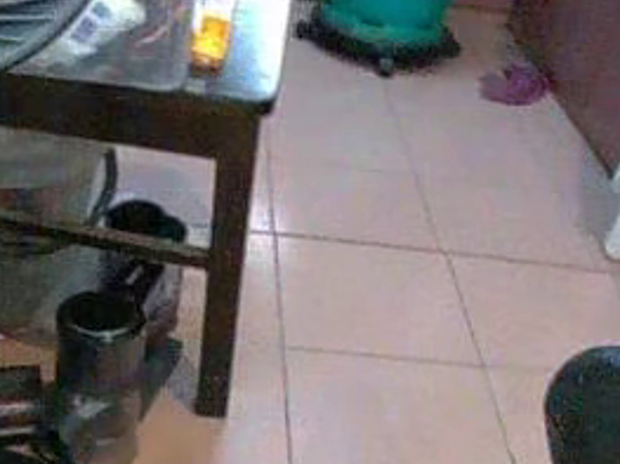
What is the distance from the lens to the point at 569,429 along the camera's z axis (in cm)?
10.3

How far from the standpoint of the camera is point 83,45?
0.876 meters

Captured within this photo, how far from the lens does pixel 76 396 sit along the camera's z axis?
3.201 feet

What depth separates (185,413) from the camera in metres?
1.147

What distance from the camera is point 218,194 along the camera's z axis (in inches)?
38.50

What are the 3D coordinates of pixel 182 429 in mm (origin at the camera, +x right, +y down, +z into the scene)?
(-151, 235, 1123)

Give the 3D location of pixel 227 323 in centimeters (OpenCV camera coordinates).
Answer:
(-9.3, 10.3, 106.8)

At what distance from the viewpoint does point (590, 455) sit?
9.9 cm

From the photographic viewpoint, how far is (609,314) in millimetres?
1483

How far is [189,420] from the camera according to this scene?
1136 millimetres

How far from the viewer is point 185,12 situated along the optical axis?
0.883 meters
